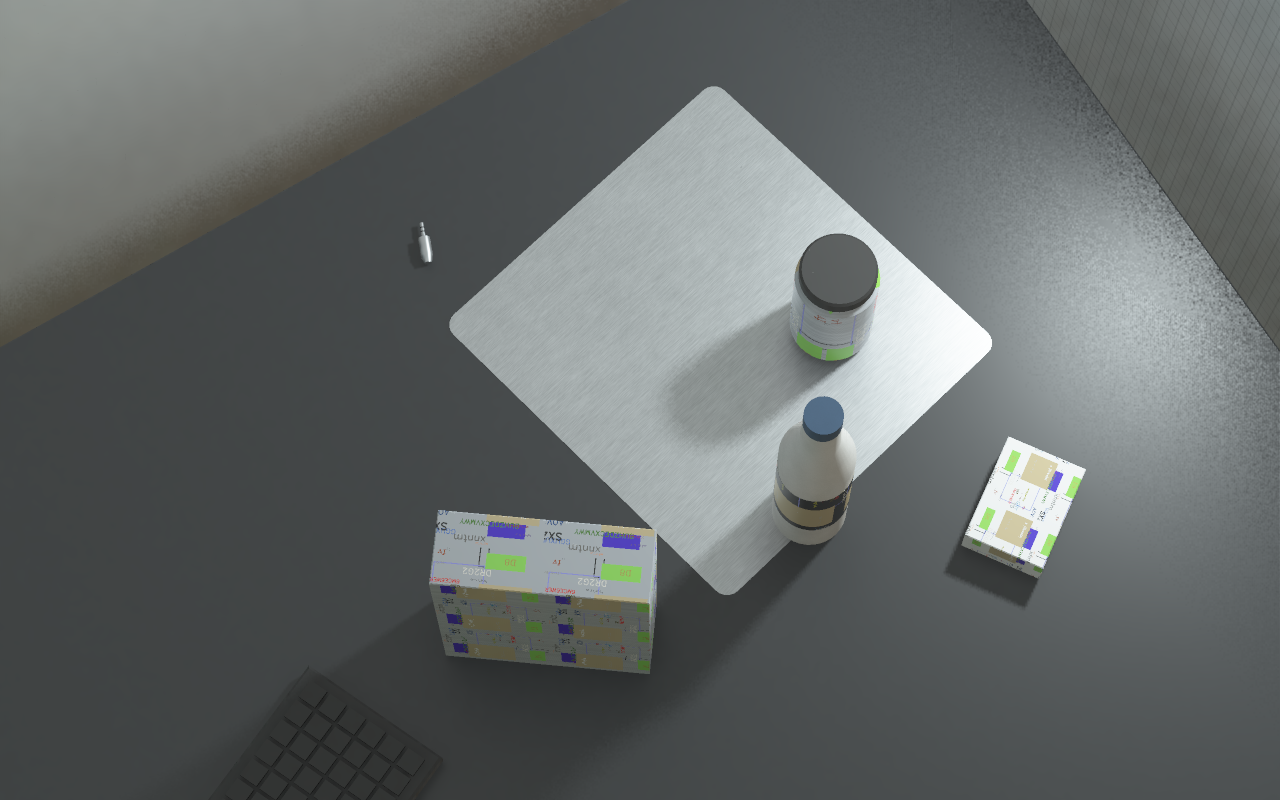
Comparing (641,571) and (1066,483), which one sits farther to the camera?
(1066,483)

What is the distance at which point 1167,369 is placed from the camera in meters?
2.587

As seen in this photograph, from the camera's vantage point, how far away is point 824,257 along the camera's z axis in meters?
2.488

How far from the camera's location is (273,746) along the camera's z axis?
2468mm

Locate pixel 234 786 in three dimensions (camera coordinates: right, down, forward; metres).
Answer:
(-0.315, 0.300, 2.457)

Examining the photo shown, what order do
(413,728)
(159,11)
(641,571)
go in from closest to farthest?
1. (641,571)
2. (413,728)
3. (159,11)

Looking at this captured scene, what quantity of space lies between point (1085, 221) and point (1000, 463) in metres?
0.238

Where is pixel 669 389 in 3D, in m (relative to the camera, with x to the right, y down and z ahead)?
(0.024, -0.009, 2.582)

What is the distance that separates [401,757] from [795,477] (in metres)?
0.380

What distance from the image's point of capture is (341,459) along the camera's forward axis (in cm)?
256.3

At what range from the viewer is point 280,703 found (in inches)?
97.80

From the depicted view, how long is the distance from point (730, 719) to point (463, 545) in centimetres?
29.8

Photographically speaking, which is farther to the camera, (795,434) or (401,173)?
(401,173)

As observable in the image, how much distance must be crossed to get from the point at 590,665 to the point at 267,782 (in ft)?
0.878

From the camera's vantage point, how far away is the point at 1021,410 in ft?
8.449

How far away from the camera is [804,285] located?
248.2cm

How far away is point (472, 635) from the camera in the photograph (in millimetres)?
2442
